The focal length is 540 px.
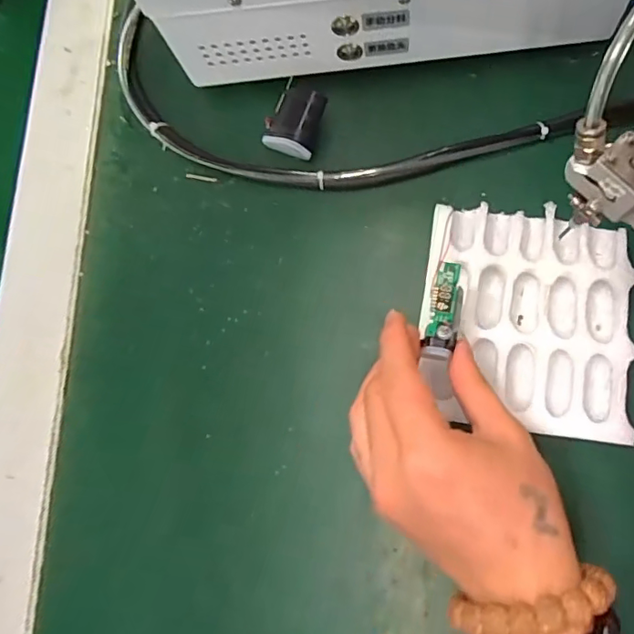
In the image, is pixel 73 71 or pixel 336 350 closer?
pixel 336 350

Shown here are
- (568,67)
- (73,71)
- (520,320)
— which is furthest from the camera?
(73,71)

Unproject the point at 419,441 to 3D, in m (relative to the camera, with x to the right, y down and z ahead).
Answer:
(0.045, 0.052, 0.231)

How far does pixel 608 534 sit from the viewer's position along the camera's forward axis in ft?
0.955

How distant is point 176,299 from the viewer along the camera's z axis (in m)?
0.373

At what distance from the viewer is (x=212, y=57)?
35.5 cm

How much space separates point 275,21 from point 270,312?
0.181 metres

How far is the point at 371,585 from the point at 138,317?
0.706 ft

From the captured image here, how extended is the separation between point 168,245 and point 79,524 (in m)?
0.171

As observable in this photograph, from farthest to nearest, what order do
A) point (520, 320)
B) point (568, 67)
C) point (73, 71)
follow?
1. point (73, 71)
2. point (568, 67)
3. point (520, 320)

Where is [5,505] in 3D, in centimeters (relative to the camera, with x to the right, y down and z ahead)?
(-17.3, 10.5, 36.5)

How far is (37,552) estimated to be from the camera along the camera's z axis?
0.357 m

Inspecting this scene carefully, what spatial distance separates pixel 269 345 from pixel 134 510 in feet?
0.393

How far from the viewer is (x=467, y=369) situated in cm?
28.1

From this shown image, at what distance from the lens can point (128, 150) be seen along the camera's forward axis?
0.399 m

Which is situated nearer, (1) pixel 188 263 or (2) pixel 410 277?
(2) pixel 410 277

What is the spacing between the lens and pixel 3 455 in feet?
1.214

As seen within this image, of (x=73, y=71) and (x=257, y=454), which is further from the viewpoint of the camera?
(x=73, y=71)

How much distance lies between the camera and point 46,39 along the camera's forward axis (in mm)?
417

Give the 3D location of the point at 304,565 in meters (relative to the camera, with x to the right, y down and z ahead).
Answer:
(-0.003, 0.140, 0.335)

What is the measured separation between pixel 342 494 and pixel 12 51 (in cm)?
41.8

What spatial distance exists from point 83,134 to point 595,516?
16.48 inches

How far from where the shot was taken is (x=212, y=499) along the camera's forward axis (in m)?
0.350
